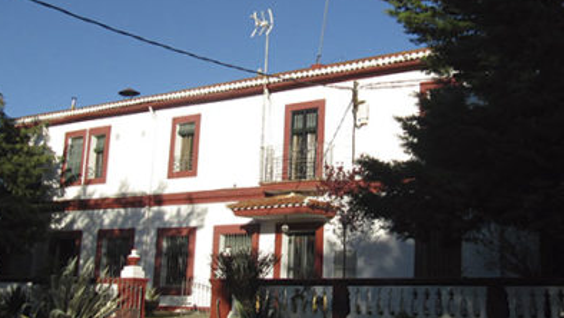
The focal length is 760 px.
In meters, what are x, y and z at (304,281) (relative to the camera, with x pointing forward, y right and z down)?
(12.59, 0.37, 2.01)

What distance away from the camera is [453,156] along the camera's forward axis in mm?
9811

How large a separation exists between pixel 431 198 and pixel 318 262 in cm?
880

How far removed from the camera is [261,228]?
19793mm

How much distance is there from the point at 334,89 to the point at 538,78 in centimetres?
1052

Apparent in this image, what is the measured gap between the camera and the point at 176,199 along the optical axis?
21.7 meters

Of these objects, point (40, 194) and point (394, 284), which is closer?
point (394, 284)

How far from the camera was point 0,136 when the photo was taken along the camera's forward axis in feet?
71.1

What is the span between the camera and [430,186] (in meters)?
9.86

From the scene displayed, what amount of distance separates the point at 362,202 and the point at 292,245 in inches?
335

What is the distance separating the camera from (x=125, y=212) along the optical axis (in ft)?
75.6

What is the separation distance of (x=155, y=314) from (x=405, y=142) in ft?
34.3

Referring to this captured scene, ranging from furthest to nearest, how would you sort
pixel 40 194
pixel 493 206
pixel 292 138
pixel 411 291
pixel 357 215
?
1. pixel 40 194
2. pixel 292 138
3. pixel 357 215
4. pixel 411 291
5. pixel 493 206

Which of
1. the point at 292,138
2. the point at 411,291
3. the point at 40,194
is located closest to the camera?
the point at 411,291

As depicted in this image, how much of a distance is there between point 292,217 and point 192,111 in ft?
17.4

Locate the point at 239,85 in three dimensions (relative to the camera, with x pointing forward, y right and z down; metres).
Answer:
(20.98, -1.16, -2.04)

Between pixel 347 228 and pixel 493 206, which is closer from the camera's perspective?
pixel 493 206

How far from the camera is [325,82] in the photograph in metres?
19.2

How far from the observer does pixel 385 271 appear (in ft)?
56.1

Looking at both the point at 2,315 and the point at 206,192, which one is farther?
the point at 206,192

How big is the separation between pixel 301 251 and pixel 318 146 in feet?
8.74

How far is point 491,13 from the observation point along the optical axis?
365 inches

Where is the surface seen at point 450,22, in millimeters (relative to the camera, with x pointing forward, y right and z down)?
(11174, 2530, -2054)
